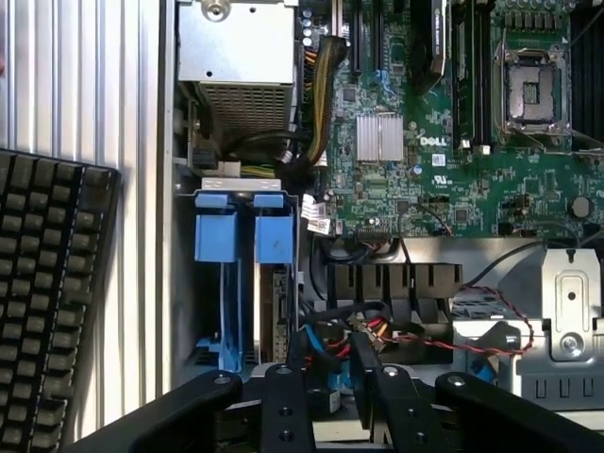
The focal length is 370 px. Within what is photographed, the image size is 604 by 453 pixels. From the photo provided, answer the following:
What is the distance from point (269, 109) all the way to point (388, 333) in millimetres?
176

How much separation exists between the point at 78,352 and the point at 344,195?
0.29 metres

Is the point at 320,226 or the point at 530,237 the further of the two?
the point at 530,237

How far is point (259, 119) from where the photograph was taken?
0.863 ft

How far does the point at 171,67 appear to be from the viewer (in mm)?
196

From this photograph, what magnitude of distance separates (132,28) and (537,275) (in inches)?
16.93

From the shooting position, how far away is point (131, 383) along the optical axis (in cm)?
36.4

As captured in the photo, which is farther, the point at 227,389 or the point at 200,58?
the point at 200,58

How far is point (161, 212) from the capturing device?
0.636ft

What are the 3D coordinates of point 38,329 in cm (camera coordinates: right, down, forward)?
(-22.9, 8.6, 32.0)

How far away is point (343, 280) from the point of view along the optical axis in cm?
27.6

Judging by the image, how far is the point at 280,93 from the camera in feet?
0.72

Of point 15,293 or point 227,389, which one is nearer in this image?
point 227,389

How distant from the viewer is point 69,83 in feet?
1.19

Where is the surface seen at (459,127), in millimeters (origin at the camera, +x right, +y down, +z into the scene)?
(150, -98, 351)

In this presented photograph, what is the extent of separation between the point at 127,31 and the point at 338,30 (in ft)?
0.68

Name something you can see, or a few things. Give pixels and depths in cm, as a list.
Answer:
- disk [272,283]: 21.6 cm

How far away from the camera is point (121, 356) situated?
363 mm
